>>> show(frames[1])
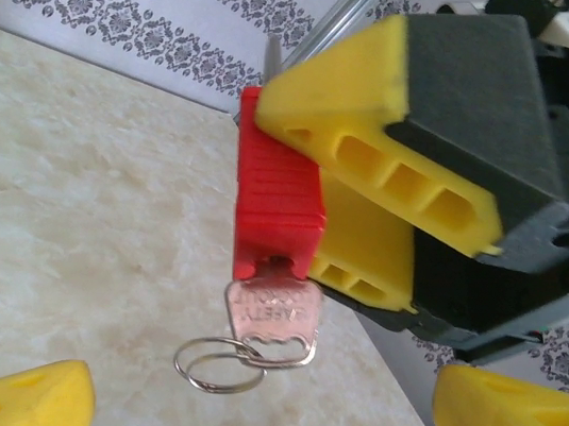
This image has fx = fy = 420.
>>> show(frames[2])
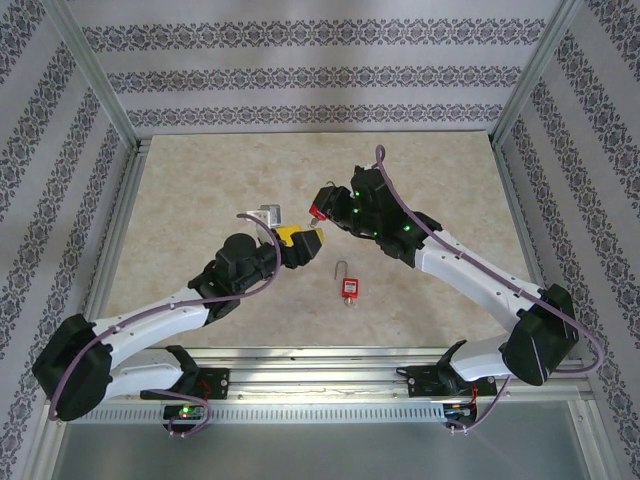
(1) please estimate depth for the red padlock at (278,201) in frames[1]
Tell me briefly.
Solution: Looks like 9.6cm.
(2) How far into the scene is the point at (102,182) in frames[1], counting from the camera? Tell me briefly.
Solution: Roughly 44.5cm from the viewpoint.
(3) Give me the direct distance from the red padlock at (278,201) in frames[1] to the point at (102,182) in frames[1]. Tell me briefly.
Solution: 40.1cm or so.
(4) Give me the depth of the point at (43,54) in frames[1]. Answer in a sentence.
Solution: It's 51.4cm away.
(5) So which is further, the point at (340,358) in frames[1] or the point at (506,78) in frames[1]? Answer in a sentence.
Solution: My answer is the point at (340,358) in frames[1].
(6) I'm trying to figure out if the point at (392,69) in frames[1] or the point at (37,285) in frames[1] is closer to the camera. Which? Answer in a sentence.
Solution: The point at (392,69) in frames[1] sits closer.
